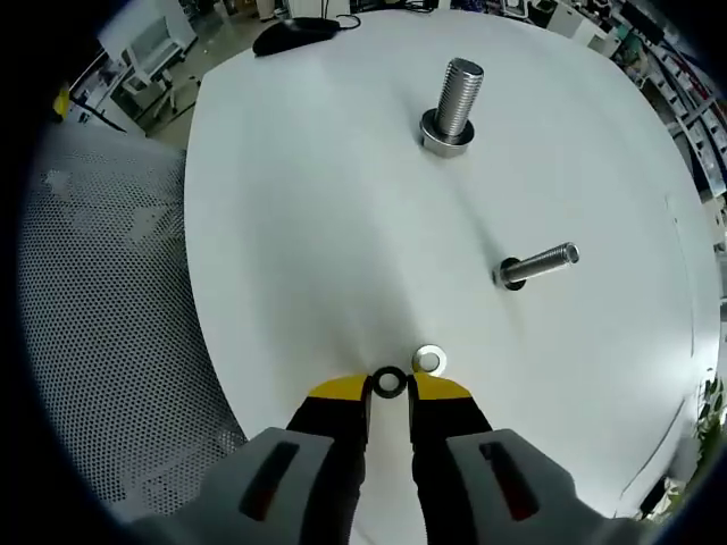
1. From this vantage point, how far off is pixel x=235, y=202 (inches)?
5.6 inches
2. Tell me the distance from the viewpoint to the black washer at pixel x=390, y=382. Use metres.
0.120 metres
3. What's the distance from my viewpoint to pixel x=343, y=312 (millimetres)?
129 millimetres
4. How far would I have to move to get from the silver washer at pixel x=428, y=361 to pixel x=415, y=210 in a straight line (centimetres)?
8.8 centimetres
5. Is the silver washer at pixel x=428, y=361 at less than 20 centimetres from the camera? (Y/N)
Y
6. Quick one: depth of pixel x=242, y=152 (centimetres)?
15.1 centimetres
